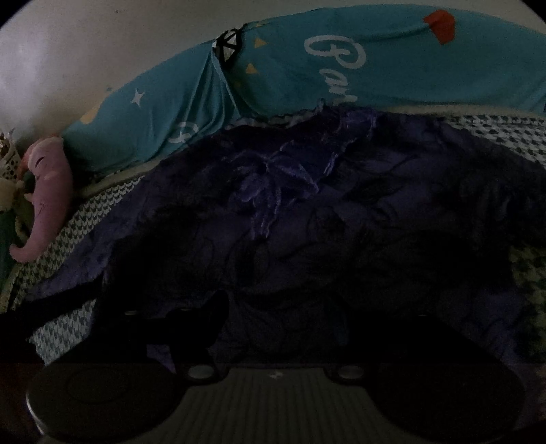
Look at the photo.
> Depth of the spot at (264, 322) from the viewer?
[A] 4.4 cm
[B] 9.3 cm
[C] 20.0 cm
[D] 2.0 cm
C
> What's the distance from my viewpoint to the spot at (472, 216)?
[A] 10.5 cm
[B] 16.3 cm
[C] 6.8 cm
B
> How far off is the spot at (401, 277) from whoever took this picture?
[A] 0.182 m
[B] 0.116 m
A
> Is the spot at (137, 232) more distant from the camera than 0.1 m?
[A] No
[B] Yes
B
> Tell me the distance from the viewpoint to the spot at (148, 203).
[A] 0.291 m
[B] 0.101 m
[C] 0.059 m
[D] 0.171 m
A
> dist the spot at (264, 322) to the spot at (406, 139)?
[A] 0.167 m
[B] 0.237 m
B
